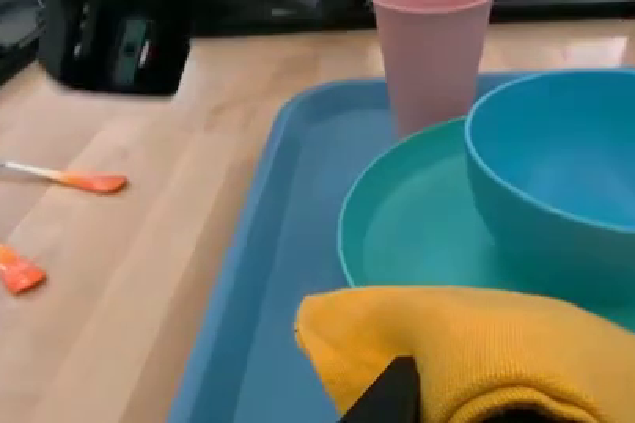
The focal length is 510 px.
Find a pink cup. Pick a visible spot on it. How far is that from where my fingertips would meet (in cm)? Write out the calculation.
Where the fingertips would meet: pixel (423, 372), depth ≈ 11.0 cm
Pink cup: pixel (429, 25), depth ≈ 31.6 cm
Forward = object depth − fingertip depth = 31.6 − 11.0 = 20.6 cm
Right of the fingertips ≈ 2.3 cm
Down from the fingertips ≈ -18.0 cm
Total distance = √(forward² + right² + down²) = √(20.6² + 2.3² + (-18.0)²) = 27.5 cm
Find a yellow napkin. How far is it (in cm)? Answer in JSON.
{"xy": [510, 349], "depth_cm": 8.2}
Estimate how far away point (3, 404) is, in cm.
25.2
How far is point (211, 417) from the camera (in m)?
0.23
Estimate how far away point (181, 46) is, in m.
0.21
